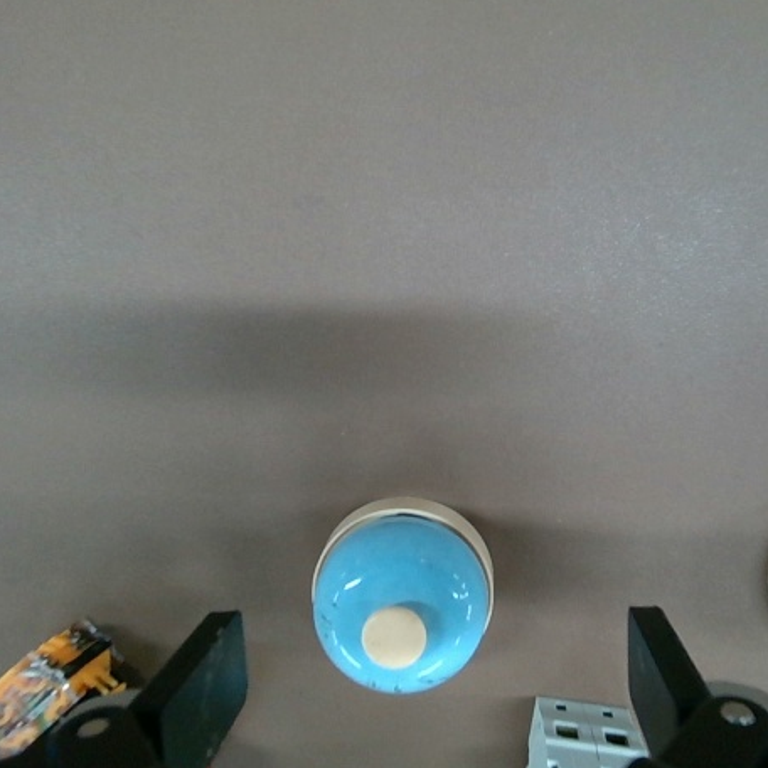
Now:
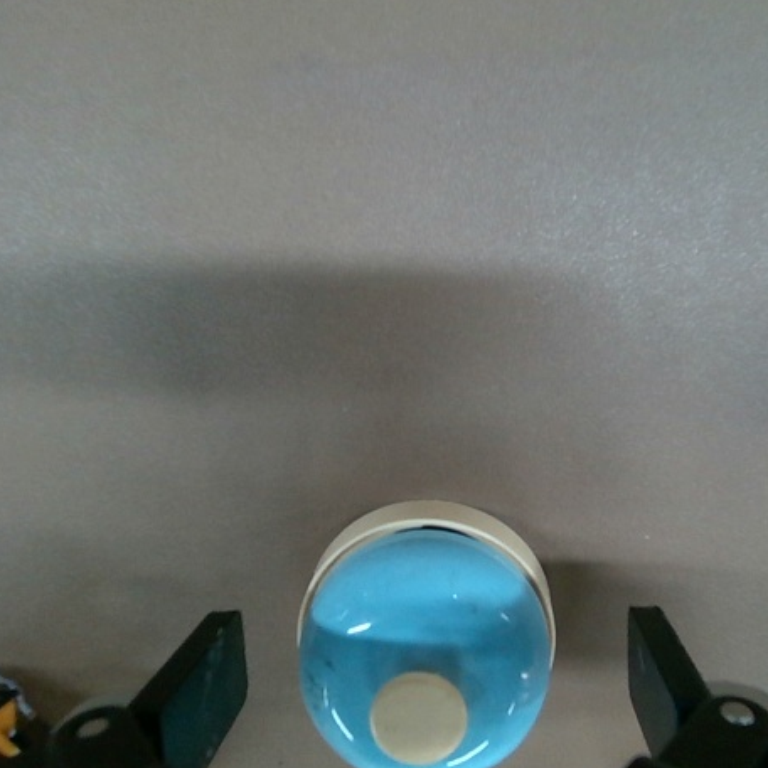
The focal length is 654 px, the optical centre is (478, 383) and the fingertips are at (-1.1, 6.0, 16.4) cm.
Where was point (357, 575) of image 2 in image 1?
[352, 548]
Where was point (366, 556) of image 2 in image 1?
[358, 536]
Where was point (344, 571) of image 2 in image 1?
[343, 546]
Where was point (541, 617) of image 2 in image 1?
[482, 576]
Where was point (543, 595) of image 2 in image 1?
[484, 561]
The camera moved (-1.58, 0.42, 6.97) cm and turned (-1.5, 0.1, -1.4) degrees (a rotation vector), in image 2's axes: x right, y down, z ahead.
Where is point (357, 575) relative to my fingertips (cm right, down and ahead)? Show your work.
Match in image 1: (352, 548)
Lens distortion: small
Corrected for the turn = (352, 548) rotated by (1.5, -0.1, 1.4) degrees = (348, 527)
Shift in y = 527 − 575 = -48 px
Pixels from centre = 527 − 383 = 144 px
Depth = (focal length × move down − pixels from centre × move ahead) ÷ shift = (654 × 0.42 − 144 × 6.97) ÷ (-48) = (274.68 − 1003.68) ÷ (-48) = -729 ÷ (-48) = 15.2 cm
Right of the camera = (x − centre x) × depth ÷ focal length = (357 − 478) × 15.2 ÷ 654 = -2.8 cm
Down from the camera = (y − centre y) × depth ÷ focal length = (575 − 383) × 15.2 ÷ 654 = 4.5 cm
Offset = (right, down, depth) − fingertips = (-2.8, 4.5, 15.2) − (-1.1, 6.0, 16.4) = (-1.7, -1.5, -1.2) cm
Between the fingers? maybe
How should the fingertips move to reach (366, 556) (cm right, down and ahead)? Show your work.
Match in image 1: (358, 536)
Lens distortion: small
Corrected for the turn = (358, 536) rotated by (1.5, -0.1, 1.4) degrees = (354, 515)
Shift in y = 515 − 556 = -41 px
Pixels from centre = 515 − 383 = 132 px
Depth = (focal length × move down − pixels from centre × move ahead) ÷ shift = (654 × 0.42 − 132 × 6.97) ÷ (-41) = (274.68 − 920.04) ÷ (-41) = -645.36 ÷ (-41) = 15.7 cm
Right of the camera = (x − centre x) × depth ÷ focal length = (366 − 478) × 15.7 ÷ 654 = -2.7 cm
Down from the camera = (y − centre y) × depth ÷ focal length = (556 − 383) × 15.7 ÷ 654 = 4.2 cm
Offset = (right, down, depth) − fingertips = (-2.7, 4.2, 15.7) − (-1.1, 6.0, 16.4) = (-1.6, -1.8, -0.7) cm
Between the fingers? no
